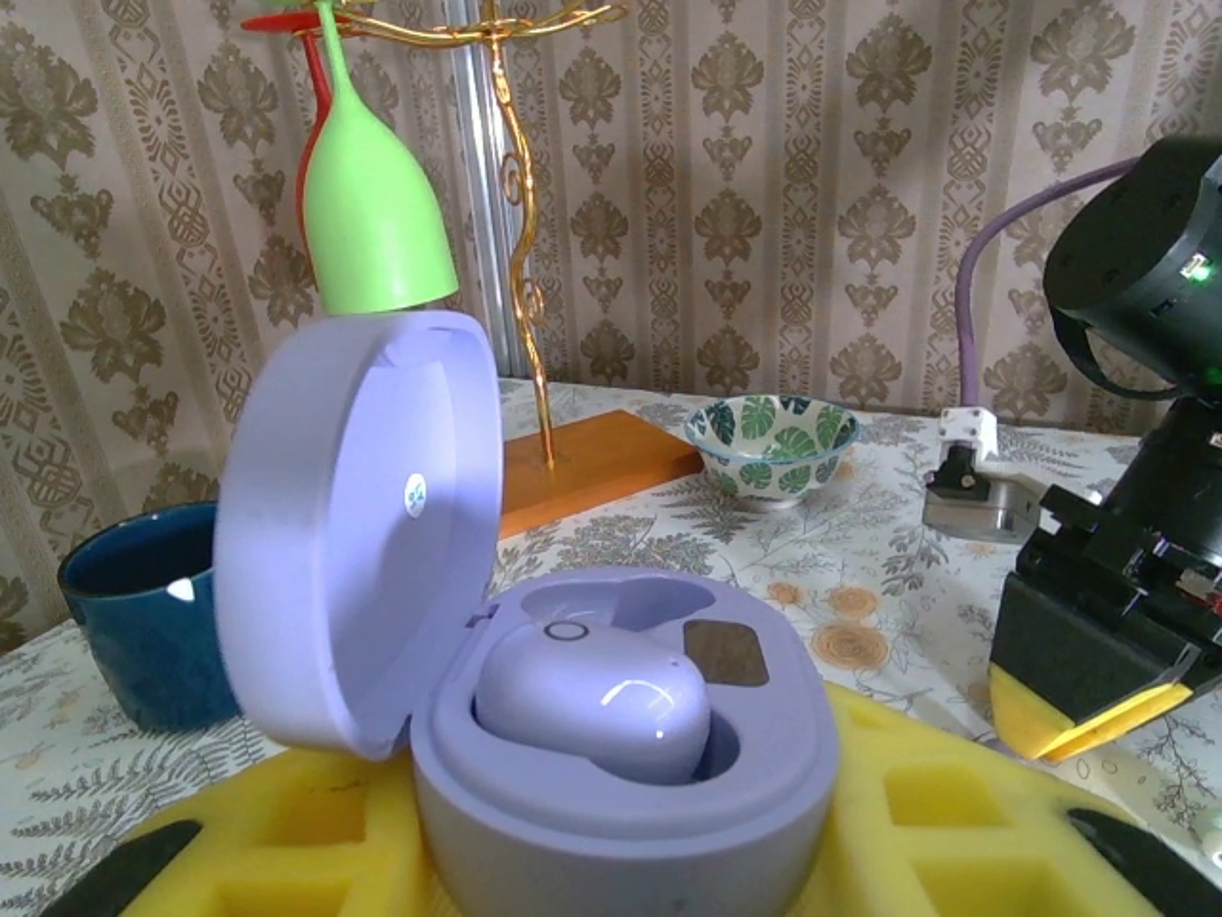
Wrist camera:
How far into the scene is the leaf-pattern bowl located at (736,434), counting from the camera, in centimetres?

58.0 centimetres

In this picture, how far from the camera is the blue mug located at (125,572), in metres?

0.380 metres

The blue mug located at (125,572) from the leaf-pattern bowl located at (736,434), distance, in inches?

16.0 inches

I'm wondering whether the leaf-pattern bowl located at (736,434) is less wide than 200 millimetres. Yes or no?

yes

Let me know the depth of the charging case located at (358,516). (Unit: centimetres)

9.4 centimetres

